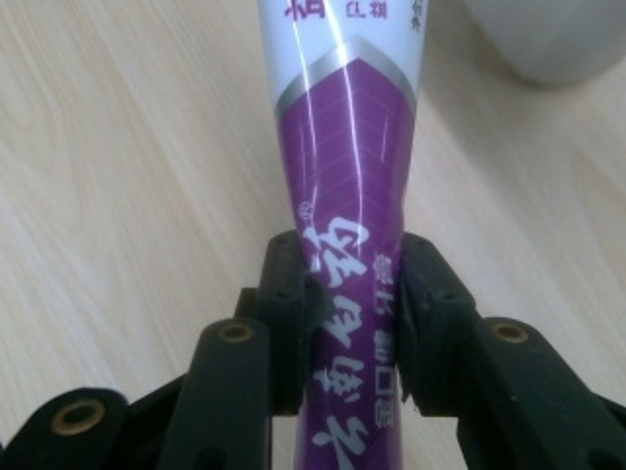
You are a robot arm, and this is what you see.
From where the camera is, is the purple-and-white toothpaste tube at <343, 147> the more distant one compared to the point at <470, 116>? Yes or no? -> no
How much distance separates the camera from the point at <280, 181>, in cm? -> 17.9 cm
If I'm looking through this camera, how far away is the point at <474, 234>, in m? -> 0.173 m
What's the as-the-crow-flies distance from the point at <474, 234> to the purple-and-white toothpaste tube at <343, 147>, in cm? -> 11.4 cm
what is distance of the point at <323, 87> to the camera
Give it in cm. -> 7.7 cm
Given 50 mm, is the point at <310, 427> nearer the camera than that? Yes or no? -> no
